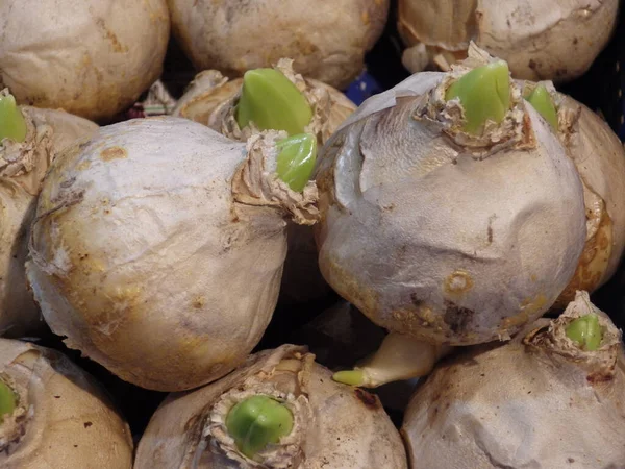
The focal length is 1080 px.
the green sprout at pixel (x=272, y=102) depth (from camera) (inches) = 13.6
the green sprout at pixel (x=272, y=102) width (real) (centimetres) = 2.4
